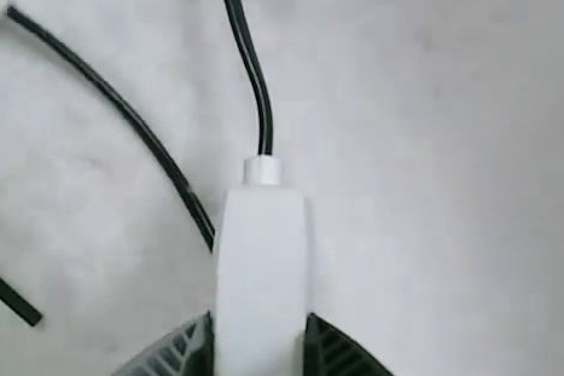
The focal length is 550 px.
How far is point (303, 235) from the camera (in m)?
0.12
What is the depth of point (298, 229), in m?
0.12
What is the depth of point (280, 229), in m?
0.12
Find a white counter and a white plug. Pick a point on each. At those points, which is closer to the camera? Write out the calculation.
White counter: pixel (476, 188), depth ≈ 16.3 cm
White plug: pixel (259, 260), depth ≈ 12.3 cm
Comparison: 12.3 < 16.3
Answer: white plug
